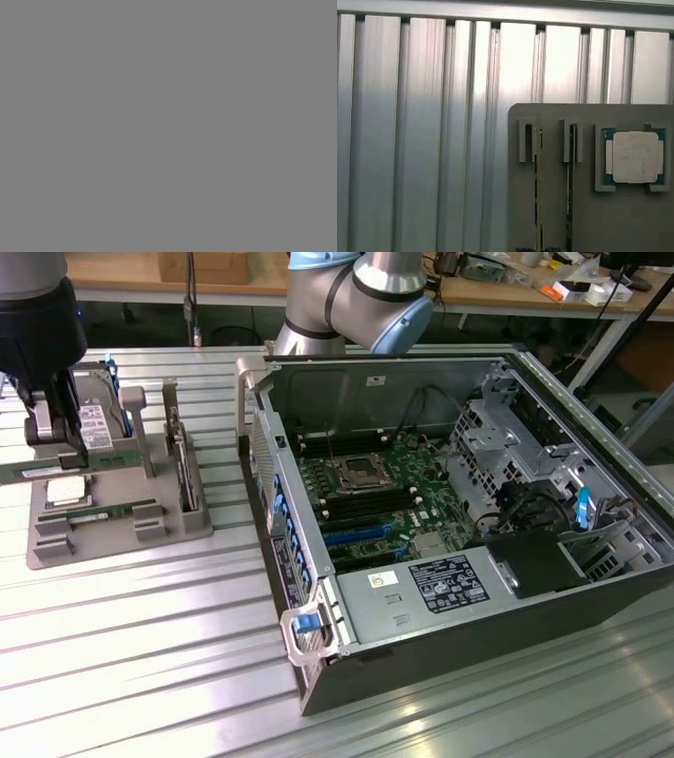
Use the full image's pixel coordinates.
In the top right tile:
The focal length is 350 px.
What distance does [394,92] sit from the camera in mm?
313

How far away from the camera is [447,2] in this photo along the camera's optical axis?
318mm

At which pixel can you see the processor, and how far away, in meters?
(634, 157), 0.285 meters

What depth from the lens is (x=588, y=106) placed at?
11.90 inches

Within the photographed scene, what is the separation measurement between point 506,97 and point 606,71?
9.3 cm

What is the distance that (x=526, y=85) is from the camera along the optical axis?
311 millimetres

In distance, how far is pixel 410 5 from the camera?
318 millimetres

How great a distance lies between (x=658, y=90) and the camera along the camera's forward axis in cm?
30.9

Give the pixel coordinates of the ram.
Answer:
[538,201]

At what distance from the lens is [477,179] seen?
307mm

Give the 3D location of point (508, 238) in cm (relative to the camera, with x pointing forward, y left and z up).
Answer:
(29.8, -0.3, -9.9)

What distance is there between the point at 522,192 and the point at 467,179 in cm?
5.0

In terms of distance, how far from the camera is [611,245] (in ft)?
0.964

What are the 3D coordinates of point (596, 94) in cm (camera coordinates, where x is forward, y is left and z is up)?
(31.0, -8.1, 2.8)

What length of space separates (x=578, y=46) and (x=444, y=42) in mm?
119

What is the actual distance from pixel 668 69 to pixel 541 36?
0.385 feet

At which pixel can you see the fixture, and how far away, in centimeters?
(631, 235), 29.4 centimeters
